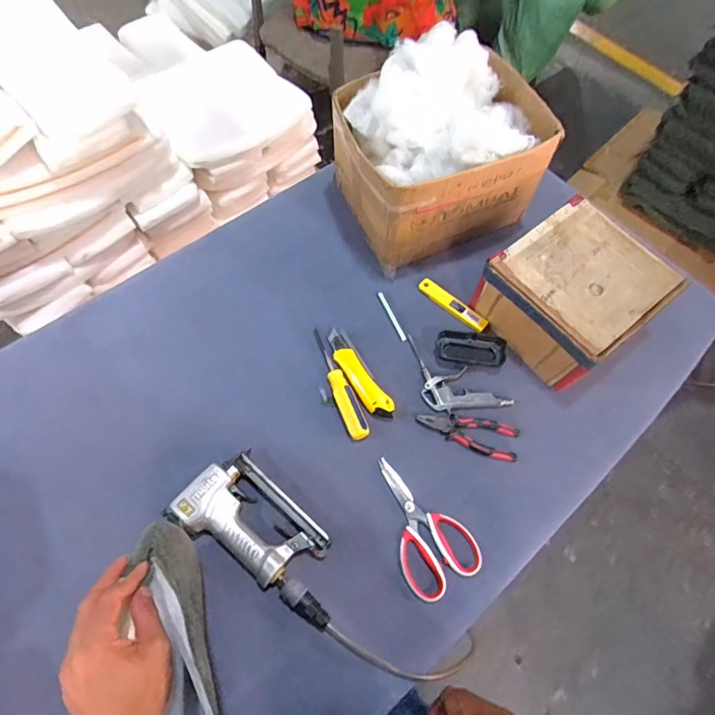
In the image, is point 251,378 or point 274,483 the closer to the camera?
point 274,483

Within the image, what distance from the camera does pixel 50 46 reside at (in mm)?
1059

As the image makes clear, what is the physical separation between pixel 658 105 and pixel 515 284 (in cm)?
174.0

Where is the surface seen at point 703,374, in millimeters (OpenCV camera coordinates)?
(1288, 64, 1650)

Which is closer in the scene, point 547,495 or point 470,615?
point 470,615

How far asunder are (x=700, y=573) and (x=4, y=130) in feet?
7.076

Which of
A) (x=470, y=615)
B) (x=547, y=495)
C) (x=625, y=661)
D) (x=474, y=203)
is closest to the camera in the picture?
(x=470, y=615)

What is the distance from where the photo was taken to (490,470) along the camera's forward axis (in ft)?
2.174

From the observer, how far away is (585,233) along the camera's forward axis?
0.689 m

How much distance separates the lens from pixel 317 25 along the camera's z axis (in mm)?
1543

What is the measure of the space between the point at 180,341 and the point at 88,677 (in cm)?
48.5

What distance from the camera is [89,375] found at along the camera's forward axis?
2.290ft

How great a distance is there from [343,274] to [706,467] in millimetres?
1418

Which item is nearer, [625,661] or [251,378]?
[251,378]

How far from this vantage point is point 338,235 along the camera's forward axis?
84.5cm

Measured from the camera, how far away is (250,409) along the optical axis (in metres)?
0.683

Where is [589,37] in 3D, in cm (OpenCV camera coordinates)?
(111.2, -153.7, 212.8)

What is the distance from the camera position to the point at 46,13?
109.5 centimetres

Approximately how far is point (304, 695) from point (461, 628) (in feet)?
0.699

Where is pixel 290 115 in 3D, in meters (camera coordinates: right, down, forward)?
(-0.208, -0.757, 1.385)

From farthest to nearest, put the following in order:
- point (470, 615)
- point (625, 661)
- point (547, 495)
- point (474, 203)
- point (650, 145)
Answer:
point (650, 145) > point (625, 661) > point (474, 203) > point (547, 495) > point (470, 615)

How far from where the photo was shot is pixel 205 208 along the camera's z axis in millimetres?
1371

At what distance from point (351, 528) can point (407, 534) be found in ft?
0.259
